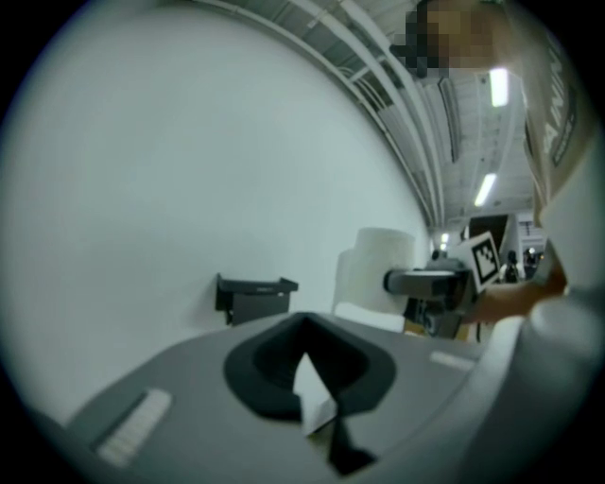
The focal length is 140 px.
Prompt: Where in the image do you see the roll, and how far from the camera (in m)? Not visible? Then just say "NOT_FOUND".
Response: 376,272, 0.146 m

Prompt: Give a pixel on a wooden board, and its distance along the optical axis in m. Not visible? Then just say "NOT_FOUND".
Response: NOT_FOUND

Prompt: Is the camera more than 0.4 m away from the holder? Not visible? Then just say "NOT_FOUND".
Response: No.

